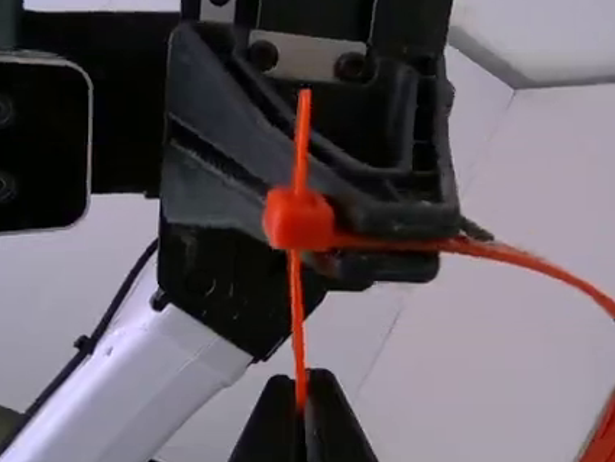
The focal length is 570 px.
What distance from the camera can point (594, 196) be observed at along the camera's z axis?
67.5 cm

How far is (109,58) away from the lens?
0.15 meters

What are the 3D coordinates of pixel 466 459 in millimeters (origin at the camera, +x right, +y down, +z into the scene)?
(183, 262, 671)

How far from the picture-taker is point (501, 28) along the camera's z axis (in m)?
0.80

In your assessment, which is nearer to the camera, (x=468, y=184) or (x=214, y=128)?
(x=214, y=128)

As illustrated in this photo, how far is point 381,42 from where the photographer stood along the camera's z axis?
5.40 inches

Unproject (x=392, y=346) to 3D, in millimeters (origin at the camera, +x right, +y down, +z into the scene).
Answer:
(132, 179, 898)

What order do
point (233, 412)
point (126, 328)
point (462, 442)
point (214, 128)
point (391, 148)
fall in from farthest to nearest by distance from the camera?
point (233, 412) → point (462, 442) → point (126, 328) → point (391, 148) → point (214, 128)

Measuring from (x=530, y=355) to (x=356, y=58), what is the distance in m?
0.60

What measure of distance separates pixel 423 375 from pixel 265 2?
0.73 metres

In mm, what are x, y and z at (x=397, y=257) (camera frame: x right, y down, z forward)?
(12, 3, 78)

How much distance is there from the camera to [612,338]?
57.3 centimetres

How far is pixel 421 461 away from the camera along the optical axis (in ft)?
2.40

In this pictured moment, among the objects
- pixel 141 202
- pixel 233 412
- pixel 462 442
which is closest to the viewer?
pixel 462 442

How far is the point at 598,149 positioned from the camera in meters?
0.70

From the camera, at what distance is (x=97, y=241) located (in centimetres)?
77.4

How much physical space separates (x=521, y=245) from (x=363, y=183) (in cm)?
71.6

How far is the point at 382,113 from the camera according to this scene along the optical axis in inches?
5.17

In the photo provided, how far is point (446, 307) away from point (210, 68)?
2.490ft

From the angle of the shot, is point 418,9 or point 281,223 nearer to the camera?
point 281,223

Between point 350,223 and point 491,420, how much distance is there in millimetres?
658

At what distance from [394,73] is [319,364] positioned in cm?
81.4

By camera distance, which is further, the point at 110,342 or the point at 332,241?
the point at 110,342
